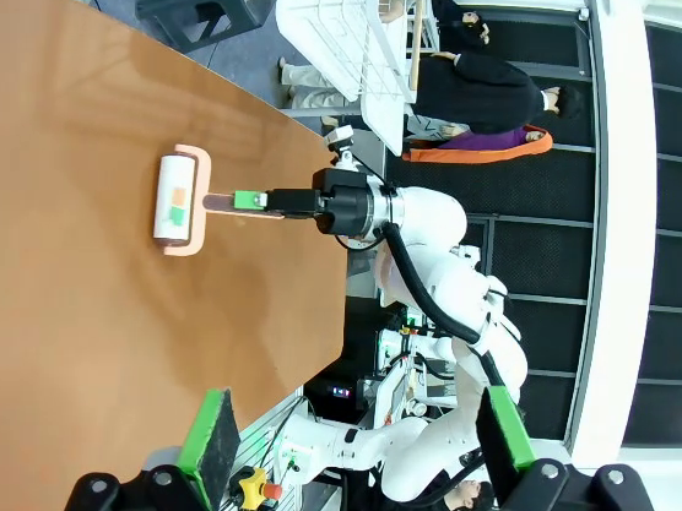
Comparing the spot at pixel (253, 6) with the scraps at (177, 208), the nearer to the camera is the scraps at (177, 208).
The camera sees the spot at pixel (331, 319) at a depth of 4 feet.
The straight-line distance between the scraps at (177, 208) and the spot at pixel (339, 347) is 3 feet.
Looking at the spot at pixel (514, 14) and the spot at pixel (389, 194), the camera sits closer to the spot at pixel (389, 194).
